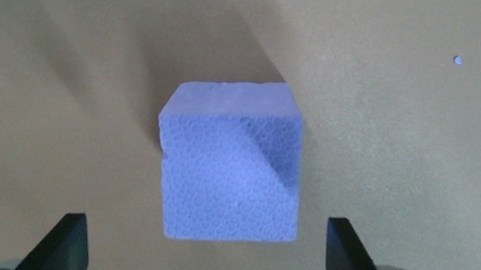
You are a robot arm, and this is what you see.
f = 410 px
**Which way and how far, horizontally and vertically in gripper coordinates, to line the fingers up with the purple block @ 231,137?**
Go 0.4 in to the right and 1.6 in up.

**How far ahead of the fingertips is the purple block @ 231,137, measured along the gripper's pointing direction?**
About 0.3 in along the axis.

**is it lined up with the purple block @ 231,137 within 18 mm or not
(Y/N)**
N

